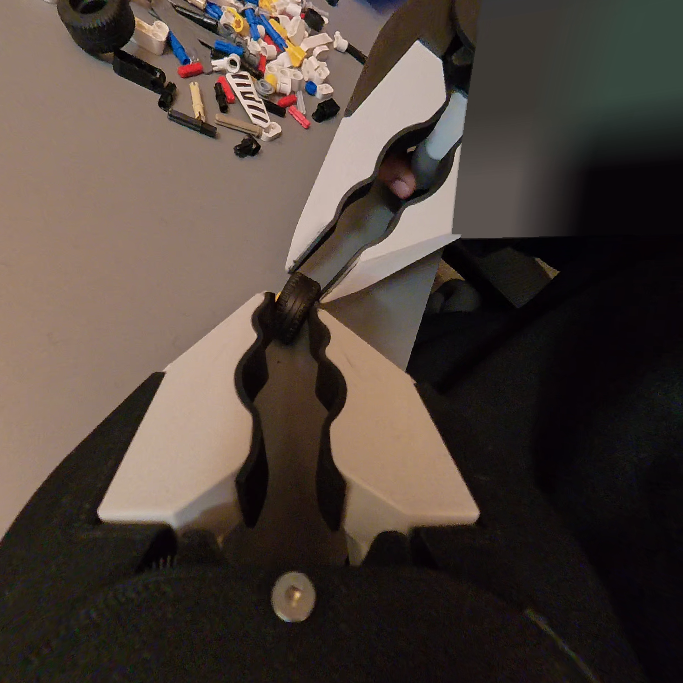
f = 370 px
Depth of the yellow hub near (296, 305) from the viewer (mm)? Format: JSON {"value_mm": 147}
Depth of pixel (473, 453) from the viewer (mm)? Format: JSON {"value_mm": 79}
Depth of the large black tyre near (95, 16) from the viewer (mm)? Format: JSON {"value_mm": 151}
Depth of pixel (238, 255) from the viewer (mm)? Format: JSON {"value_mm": 174}
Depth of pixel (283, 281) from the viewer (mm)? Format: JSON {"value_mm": 184}
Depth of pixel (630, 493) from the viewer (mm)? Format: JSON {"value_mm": 152}
